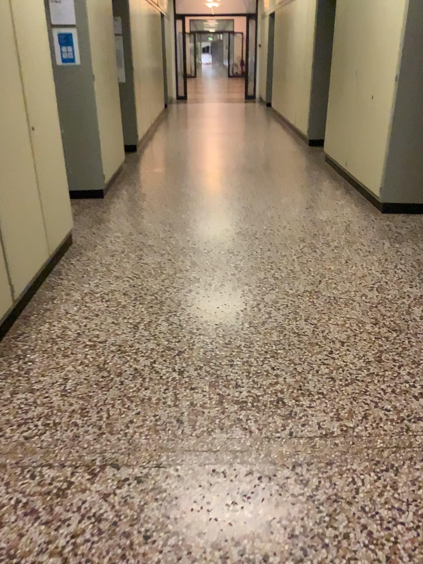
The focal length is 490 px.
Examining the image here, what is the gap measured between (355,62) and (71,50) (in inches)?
107

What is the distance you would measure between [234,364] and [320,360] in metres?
0.42

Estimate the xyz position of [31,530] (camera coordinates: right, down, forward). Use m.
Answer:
(-0.56, 0.78, 1.55)

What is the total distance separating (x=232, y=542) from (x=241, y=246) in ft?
8.07

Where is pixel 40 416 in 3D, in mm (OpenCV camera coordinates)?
(-693, 546, 2010)

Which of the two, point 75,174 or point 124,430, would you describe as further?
point 75,174

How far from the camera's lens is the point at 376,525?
1.57 meters

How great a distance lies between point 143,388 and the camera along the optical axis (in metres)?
2.19

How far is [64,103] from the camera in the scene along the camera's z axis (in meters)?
4.62

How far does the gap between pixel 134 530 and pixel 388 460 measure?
93cm

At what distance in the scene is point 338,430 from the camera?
1942mm

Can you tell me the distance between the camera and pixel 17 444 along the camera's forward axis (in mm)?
1869

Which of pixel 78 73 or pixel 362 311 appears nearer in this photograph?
pixel 362 311

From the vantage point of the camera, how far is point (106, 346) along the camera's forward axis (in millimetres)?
2488

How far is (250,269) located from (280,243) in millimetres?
529

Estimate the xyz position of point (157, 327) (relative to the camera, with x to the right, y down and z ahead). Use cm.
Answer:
(-29, 25, 267)

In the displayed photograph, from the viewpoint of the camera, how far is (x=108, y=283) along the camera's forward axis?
10.4 feet

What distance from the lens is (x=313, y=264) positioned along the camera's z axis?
3405mm

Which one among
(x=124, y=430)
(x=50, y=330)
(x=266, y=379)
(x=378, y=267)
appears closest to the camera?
(x=124, y=430)

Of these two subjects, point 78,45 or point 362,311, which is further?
point 78,45

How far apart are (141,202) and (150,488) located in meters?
3.43

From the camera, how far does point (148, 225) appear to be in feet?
13.7

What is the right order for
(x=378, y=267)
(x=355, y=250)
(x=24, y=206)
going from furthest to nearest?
(x=355, y=250) → (x=378, y=267) → (x=24, y=206)
